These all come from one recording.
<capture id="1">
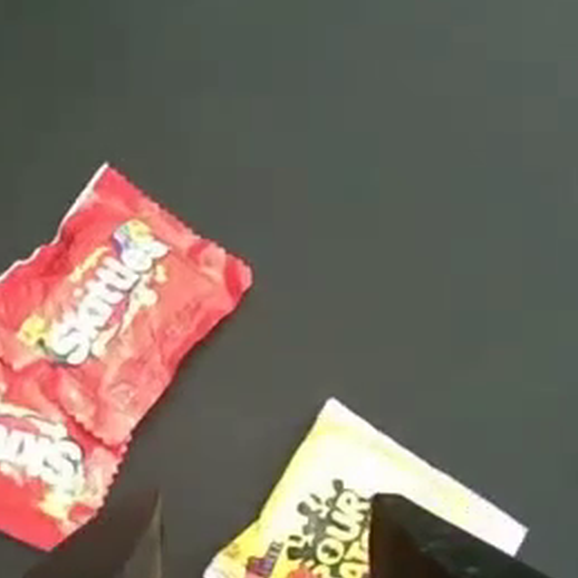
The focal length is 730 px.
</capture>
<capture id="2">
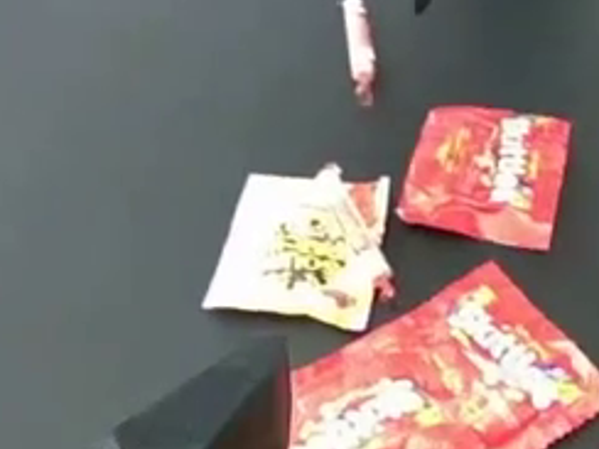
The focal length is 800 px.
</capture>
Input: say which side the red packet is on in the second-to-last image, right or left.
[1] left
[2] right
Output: 1
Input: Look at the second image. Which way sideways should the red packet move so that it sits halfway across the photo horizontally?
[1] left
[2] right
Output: 1
